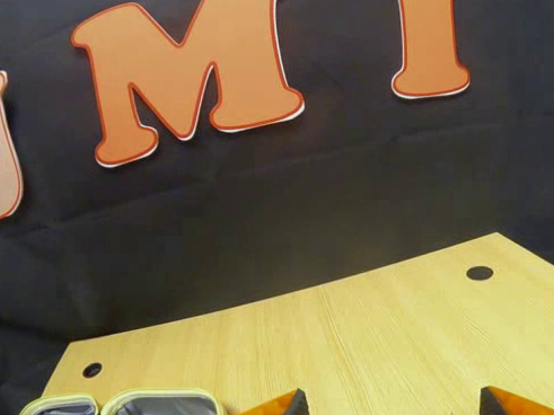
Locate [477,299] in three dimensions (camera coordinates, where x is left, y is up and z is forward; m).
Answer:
(-0.335, -0.178, 0.526)

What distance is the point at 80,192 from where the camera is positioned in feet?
1.975

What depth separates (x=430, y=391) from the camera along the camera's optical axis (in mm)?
379

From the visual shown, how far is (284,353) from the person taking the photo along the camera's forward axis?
0.553 m

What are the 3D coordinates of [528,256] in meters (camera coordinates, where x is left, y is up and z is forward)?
(-0.496, -0.107, 0.588)

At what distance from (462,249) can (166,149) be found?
24.91 inches

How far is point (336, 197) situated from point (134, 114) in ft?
1.296

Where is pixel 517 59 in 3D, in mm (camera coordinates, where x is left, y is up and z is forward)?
(-441, 353, 543)

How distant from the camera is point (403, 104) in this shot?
580mm

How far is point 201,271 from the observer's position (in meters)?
0.694

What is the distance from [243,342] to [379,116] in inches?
20.14

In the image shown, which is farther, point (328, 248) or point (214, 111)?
point (328, 248)

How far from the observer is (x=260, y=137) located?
1.934 feet

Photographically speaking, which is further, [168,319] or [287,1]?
[168,319]

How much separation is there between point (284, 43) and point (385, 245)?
0.475 metres

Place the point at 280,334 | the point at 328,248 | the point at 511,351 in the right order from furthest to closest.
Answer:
the point at 328,248
the point at 280,334
the point at 511,351

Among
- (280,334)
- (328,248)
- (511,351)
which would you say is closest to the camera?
(511,351)

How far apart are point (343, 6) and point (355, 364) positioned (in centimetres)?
64.0

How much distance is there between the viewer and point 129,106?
1.789ft

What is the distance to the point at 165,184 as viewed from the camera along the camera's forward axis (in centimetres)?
61.0

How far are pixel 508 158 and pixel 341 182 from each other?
36.4cm

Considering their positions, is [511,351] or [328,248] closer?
[511,351]

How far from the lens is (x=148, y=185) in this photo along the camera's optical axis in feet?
1.996
